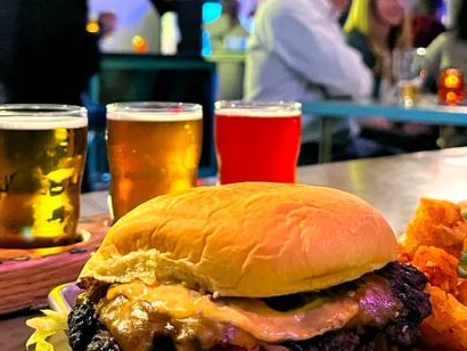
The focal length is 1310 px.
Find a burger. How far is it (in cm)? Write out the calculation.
Position in the image: (243, 299)
Edges: (68, 316), (424, 282)
Size in the image = √((424 − 68)² + (316 − 282)²) = 358 px
Real size ≈ 13.4 cm
Distance from the camera = focal length × real size / size in the image = 1310 × 13.4 / 358 = 49.0 cm
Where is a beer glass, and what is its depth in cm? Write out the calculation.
Position in the image: (32, 173)
Edges: (26, 247), (37, 105)
Size in the image = √((37 − 26)² + (247 − 105)²) = 142 px
Real size ≈ 7.6 cm
Distance from the camera = focal length × real size / size in the image = 1310 × 7.6 / 142 = 70.1 cm
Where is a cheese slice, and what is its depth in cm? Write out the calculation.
Position in the image: (231, 318)
Edges: (104, 323), (400, 307)
Size in the image = √((400 − 104)² + (323 − 307)²) = 296 px
Real size ≈ 11.0 cm
Distance from the camera = focal length × real size / size in the image = 1310 × 11.0 / 296 = 48.7 cm
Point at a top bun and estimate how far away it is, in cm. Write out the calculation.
Position in the image: (246, 239)
Edges: (100, 246), (394, 235)
Size in the image = √((394 − 100)² + (246 − 235)²) = 294 px
Real size ≈ 11.2 cm
Distance from the camera = focal length × real size / size in the image = 1310 × 11.2 / 294 = 49.9 cm
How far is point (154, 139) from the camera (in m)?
0.757
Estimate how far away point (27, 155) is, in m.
0.694
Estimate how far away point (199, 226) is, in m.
0.503
